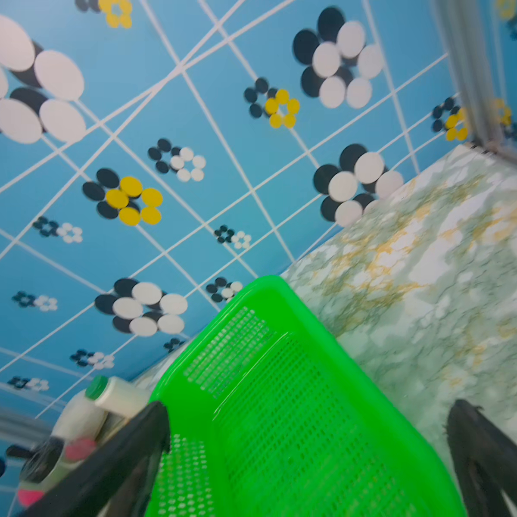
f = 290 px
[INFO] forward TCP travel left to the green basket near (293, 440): 15 cm.
